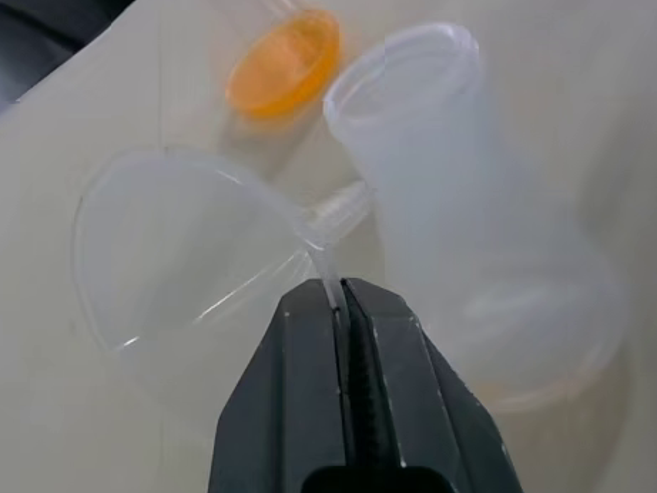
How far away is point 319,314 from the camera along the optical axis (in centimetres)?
7.6

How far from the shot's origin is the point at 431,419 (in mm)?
62

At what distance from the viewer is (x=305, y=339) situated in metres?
0.071

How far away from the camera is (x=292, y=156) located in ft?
1.136

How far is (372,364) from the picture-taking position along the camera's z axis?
2.73 inches

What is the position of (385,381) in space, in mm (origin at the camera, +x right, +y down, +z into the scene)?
(7, 16, 65)

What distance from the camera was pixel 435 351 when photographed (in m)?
0.071

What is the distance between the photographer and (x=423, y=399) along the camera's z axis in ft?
0.210

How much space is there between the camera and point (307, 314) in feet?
0.249

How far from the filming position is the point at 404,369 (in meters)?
0.067

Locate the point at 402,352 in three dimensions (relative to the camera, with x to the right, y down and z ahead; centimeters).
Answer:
(0.9, 1.3, 7.0)
